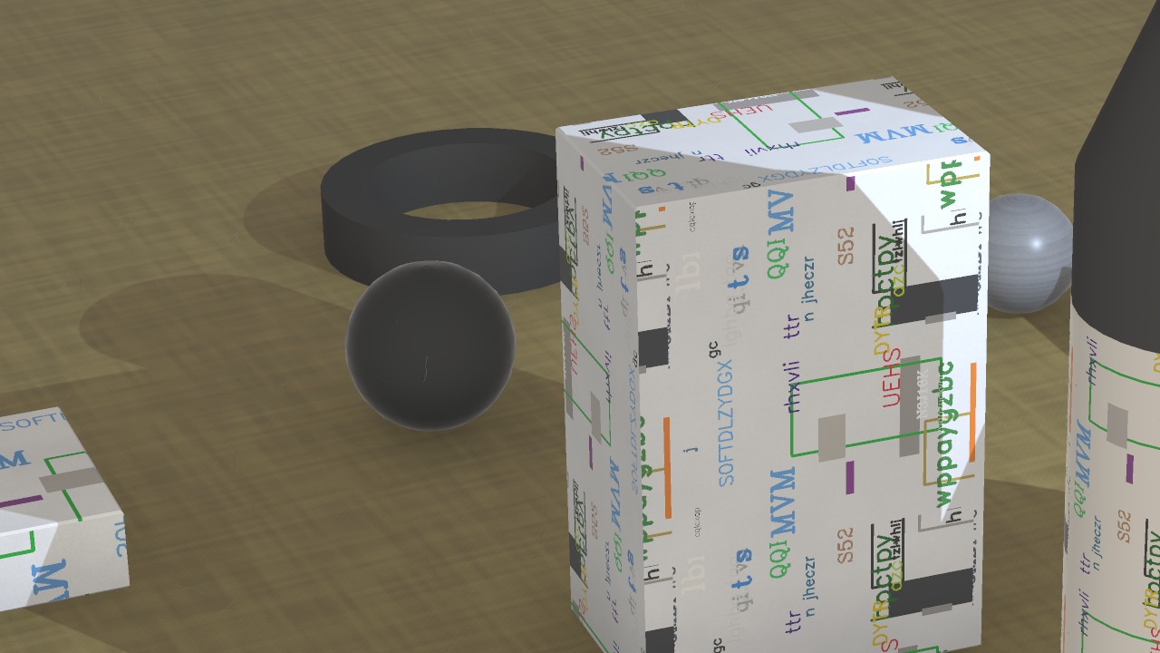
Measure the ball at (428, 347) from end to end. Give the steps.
Actual size ≈ 5.6 cm
Edges: (392, 421), (468, 269)
Size in pixels = √((468 − 392)² + (421 − 269)²) = 170 px
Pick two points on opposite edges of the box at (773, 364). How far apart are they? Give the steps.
Actual size ≈ 12.3 cm
Edges: (564, 364), (985, 364)
Size in pixels = 985 − 564 = 421 px
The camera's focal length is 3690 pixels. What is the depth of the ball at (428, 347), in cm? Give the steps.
Distance = focal length × actual size / size in pixels = 3690 × 5.6 / 170 = 121.6 cm
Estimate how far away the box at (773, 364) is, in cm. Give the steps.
Distance = focal length × actual size / size in pixels = 3690 × 12.3 / 421 = 107.8 cm
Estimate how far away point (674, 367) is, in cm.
101.8
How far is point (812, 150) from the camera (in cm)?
103.0
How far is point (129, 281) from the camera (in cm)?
135.6
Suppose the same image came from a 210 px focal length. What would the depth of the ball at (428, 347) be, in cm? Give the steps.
Distance = focal length × actual size / size in pixels = 210 × 5.6 / 170 = 6.9 cm
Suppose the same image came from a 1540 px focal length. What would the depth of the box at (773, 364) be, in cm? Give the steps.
Distance = focal length × actual size / size in pixels = 1540 × 12.3 / 421 = 45.0 cm
